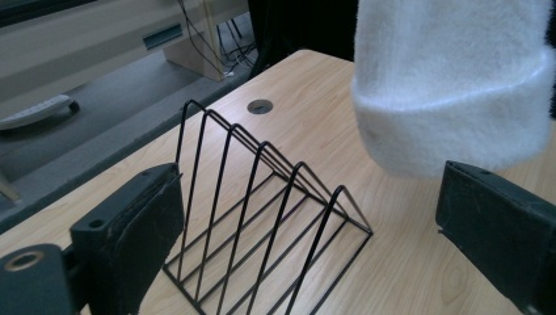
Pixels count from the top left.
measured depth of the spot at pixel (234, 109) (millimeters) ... 540
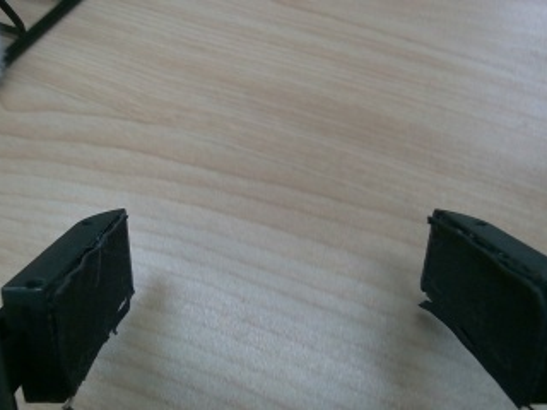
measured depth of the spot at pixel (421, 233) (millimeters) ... 120
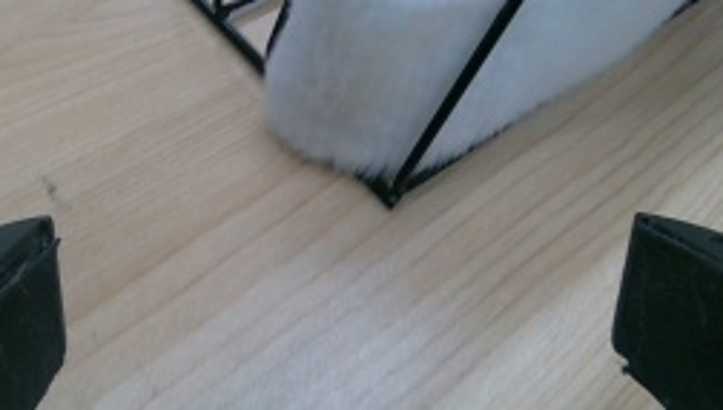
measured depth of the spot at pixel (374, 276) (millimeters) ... 173
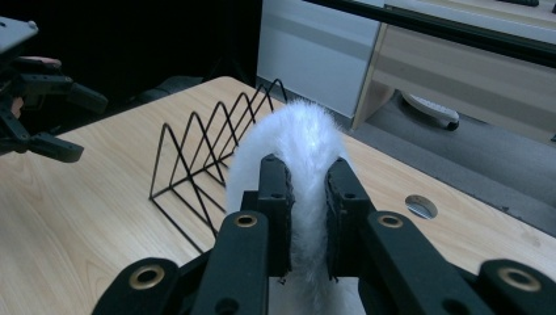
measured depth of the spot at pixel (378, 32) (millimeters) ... 1321
